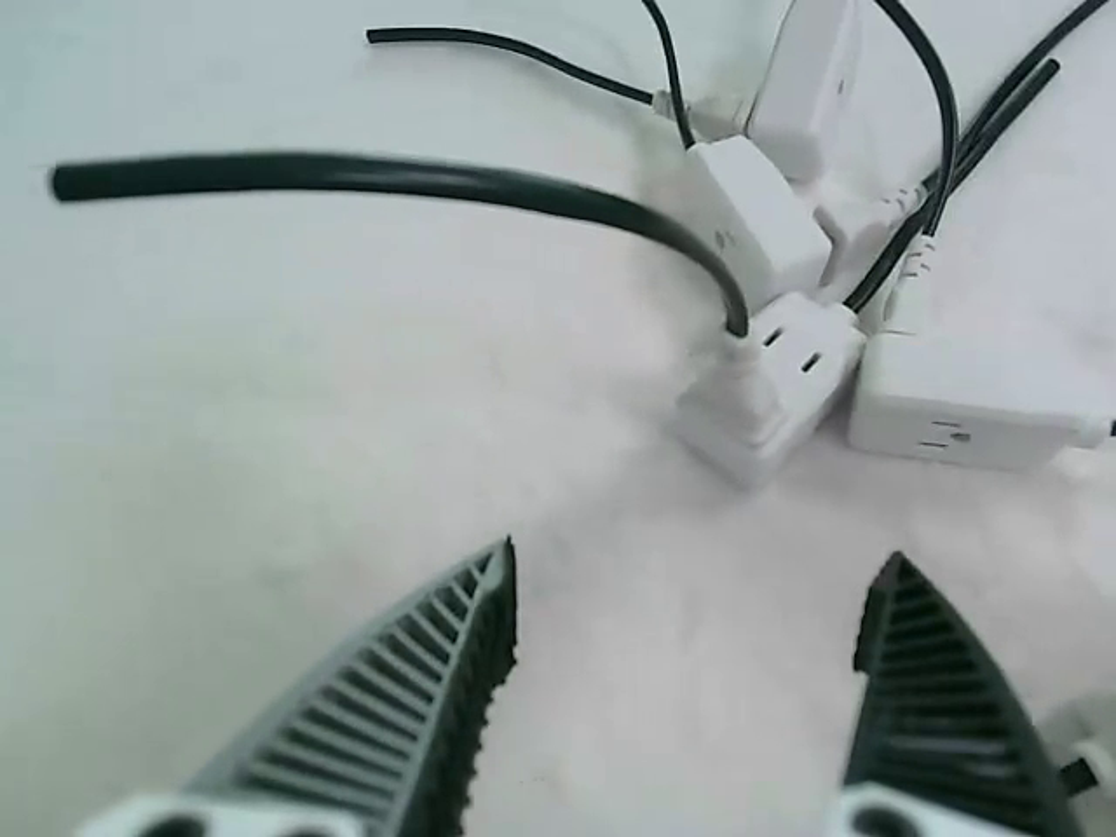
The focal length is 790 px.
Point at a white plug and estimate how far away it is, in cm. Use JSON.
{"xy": [769, 391], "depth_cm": 18.2}
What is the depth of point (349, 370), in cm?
24.3
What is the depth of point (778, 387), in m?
0.197
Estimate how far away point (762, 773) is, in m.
0.177
